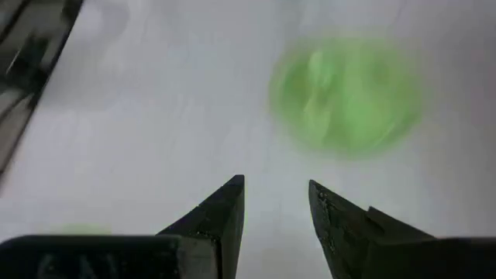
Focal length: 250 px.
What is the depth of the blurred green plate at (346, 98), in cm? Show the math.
Physical span ≈ 15.8 cm
Edges: (270, 96), (419, 96)
Span in pixels = 419 - 270 = 149 px
Depth = focal length × physical span / span in pixels = 250 × 15.8 / 149 = 26.5 cm
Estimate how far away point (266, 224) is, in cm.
23.1
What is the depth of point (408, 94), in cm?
26.5
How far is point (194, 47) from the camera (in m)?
0.334
